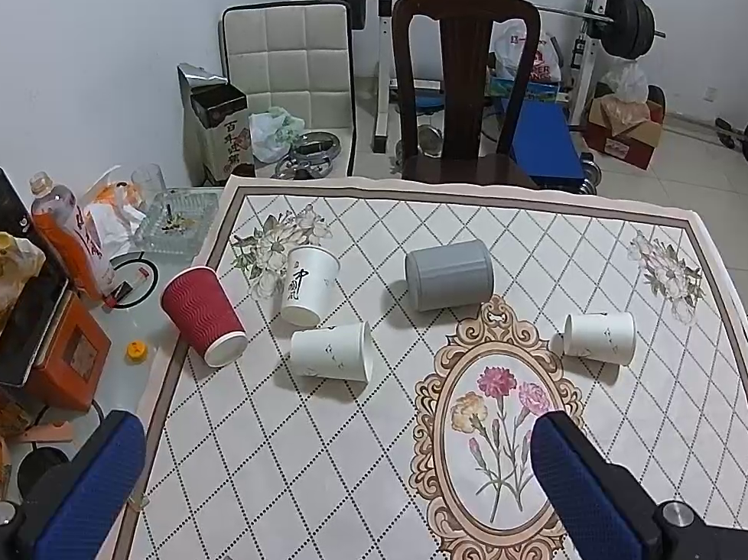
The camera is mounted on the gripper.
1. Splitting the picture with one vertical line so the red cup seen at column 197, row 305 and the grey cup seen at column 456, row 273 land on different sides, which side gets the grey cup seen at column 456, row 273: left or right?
right
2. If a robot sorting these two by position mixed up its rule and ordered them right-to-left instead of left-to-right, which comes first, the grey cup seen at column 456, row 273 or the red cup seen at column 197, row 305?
the grey cup
